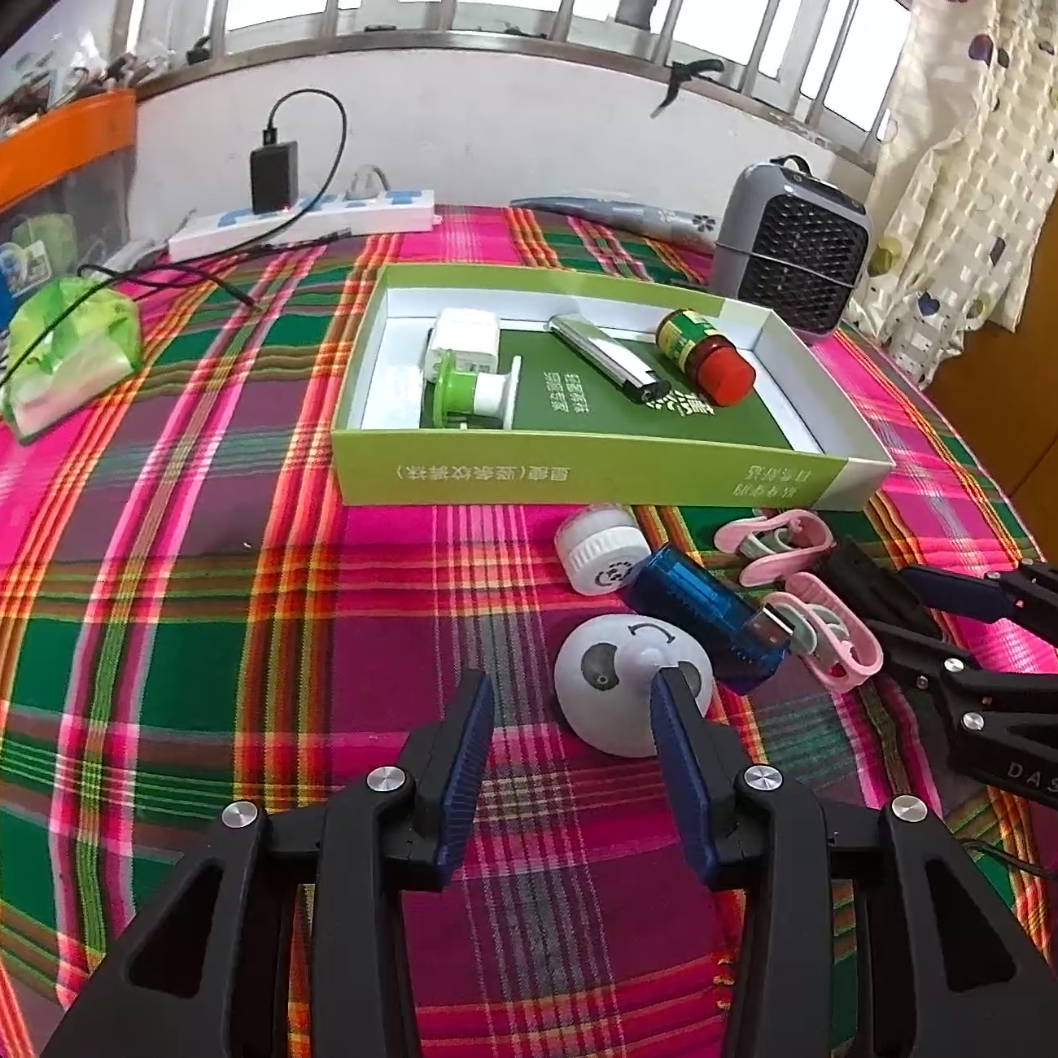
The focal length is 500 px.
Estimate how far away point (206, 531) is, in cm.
14.9
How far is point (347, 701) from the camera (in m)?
0.128
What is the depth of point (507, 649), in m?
0.149
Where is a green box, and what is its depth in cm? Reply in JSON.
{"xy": [815, 456], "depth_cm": 18.5}
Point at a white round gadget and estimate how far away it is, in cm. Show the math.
Location: (608, 662)
Endpoints: (571, 728), (686, 633)
Apparent size = sqrt((686 - 571)^2 + (728 - 633)^2) = 149 px
Actual size ≈ 4.2 cm
Distance from the camera = focal length * actual size / apparent size = 500 * 4.2 / 149 = 14.1 cm
